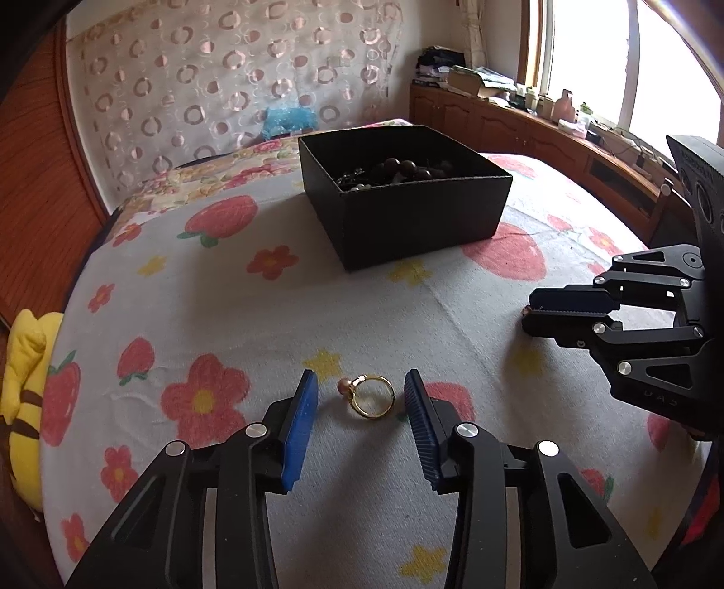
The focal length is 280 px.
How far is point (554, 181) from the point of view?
0.305 metres

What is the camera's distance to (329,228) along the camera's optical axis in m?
0.185

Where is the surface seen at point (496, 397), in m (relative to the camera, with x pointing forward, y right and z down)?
(0.122, 0.067, 0.045)

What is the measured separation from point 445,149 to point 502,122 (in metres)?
1.470

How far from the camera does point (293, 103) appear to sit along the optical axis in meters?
1.537

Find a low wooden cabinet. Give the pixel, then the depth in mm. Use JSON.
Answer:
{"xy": [521, 123], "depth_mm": 1040}

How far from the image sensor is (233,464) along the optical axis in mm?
60

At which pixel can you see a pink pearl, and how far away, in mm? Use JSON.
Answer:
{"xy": [369, 399], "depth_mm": 125}

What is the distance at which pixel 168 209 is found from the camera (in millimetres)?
775

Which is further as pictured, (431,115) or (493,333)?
(431,115)

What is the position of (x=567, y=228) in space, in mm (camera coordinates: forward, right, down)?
(223, 214, -83)

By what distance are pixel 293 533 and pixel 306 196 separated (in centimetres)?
25.5

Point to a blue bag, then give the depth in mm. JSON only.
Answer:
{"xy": [290, 118], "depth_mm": 1560}

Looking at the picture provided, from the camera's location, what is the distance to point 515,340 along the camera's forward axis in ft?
0.470

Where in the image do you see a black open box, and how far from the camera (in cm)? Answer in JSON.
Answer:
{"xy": [407, 218], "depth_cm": 15.9}

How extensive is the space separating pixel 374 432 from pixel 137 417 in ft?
0.438

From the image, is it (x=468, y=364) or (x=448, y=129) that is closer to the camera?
(x=468, y=364)

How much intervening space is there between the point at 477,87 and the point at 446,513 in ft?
6.157

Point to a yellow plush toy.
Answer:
(27,385)

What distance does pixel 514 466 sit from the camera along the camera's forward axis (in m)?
0.063

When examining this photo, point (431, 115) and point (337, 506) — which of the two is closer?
point (337, 506)

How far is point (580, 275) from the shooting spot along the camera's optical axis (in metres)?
0.179
